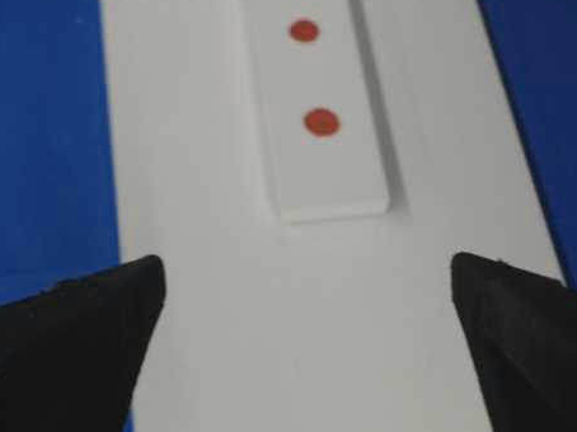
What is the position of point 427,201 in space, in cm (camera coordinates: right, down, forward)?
(7.5, -0.8, 44.4)

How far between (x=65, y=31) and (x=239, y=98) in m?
0.11

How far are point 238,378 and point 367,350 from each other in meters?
0.07

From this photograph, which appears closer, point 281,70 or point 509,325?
point 509,325

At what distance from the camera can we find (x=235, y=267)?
1.412 feet

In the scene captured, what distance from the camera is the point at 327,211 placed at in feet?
1.43

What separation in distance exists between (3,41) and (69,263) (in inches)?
6.05

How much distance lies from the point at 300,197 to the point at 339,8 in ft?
0.41

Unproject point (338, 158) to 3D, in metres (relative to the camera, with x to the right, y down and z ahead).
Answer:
(0.027, -0.031, 0.440)

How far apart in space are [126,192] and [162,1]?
133mm

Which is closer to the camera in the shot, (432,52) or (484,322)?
(484,322)

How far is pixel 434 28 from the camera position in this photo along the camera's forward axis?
0.50 metres

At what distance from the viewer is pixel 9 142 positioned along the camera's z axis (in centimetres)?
46.3

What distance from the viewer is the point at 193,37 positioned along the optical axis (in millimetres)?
498

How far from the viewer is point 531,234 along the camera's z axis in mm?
434

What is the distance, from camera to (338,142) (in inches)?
17.45

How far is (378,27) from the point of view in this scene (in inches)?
19.61

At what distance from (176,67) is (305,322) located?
0.17m

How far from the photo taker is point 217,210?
44.6 cm

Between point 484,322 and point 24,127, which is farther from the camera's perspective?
point 24,127

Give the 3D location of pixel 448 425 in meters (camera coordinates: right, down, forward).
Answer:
(0.076, 0.099, 0.388)
